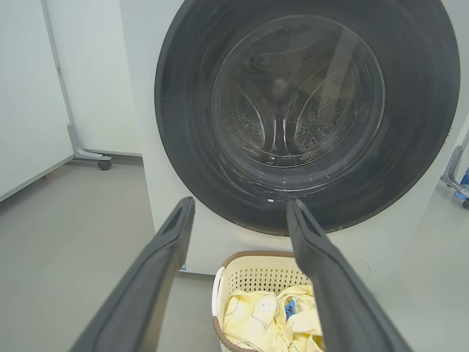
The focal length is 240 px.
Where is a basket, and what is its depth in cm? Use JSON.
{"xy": [256, 270], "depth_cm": 56.2}
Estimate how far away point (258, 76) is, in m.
0.432
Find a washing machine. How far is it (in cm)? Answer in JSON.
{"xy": [299, 99], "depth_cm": 45.3}
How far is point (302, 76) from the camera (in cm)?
42.8
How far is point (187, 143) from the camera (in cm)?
43.4
